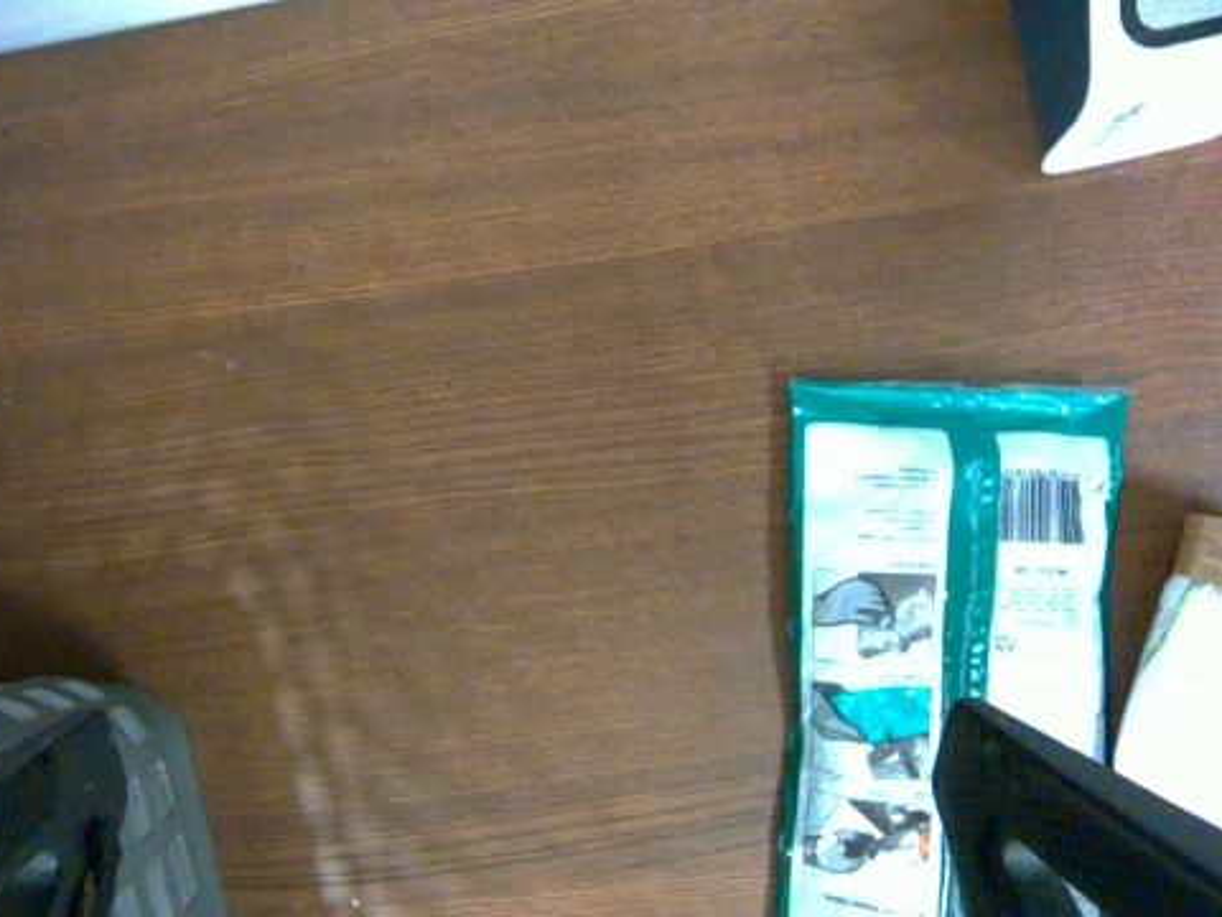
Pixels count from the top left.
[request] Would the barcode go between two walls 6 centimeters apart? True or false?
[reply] true
